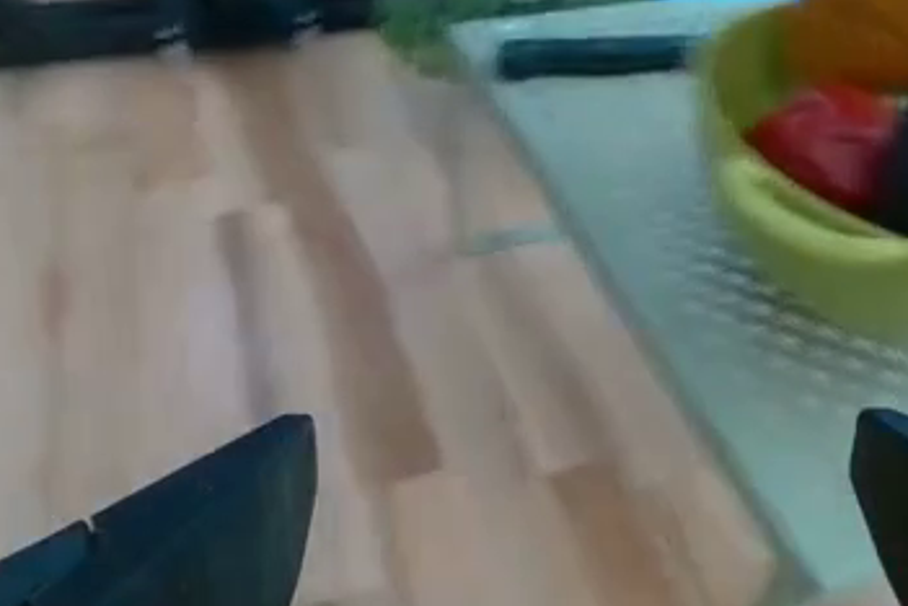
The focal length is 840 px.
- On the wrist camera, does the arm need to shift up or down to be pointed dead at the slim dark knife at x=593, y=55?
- up
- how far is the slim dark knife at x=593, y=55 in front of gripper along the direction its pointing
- 12.5 inches
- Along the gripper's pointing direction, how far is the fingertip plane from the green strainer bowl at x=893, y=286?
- 4.3 inches
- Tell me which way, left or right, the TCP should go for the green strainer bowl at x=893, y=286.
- right
